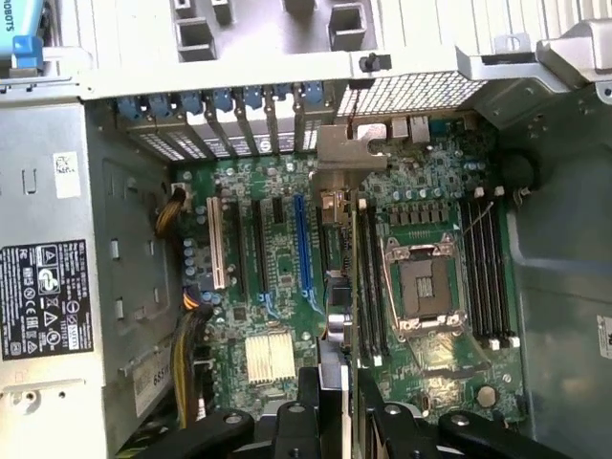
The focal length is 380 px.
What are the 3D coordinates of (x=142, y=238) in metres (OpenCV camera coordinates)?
(-0.125, 0.004, 0.289)

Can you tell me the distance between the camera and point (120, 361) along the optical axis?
0.765ft

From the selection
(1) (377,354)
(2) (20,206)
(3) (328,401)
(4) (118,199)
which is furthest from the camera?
(1) (377,354)

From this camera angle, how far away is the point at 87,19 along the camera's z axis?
38.9cm

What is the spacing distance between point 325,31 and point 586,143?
0.268 m

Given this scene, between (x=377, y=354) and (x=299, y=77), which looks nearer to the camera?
(x=299, y=77)

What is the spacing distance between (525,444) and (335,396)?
50mm

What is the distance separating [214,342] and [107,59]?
31.1 centimetres

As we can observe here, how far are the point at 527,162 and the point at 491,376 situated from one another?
20.8cm

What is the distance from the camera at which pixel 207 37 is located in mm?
372

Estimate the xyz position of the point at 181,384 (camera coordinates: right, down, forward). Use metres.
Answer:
(-0.095, 0.115, 0.285)

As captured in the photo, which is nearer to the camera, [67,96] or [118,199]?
[67,96]

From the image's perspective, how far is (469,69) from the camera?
0.238 metres

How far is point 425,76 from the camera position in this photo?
234 millimetres

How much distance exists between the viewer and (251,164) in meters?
0.370

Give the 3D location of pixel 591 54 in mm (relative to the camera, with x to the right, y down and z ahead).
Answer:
(177, -111, 230)

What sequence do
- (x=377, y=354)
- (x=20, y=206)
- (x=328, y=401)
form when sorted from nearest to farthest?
(x=328, y=401), (x=20, y=206), (x=377, y=354)

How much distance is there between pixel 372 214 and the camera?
36.6 cm

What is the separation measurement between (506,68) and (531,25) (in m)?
0.246

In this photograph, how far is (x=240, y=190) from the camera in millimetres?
368

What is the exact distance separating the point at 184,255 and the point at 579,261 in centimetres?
33.4

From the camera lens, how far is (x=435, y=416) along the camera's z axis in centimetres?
36.2

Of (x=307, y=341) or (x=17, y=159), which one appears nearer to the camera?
(x=17, y=159)
